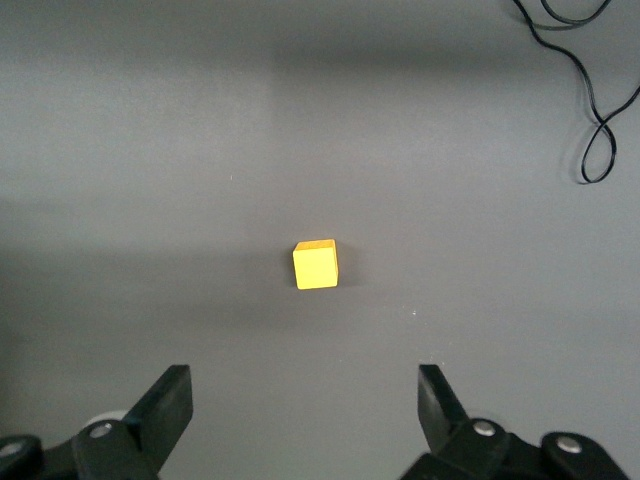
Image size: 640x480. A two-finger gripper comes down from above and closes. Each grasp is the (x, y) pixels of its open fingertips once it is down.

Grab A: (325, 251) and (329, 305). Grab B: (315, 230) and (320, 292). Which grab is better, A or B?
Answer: B

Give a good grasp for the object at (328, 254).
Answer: [[290, 264], [344, 260]]

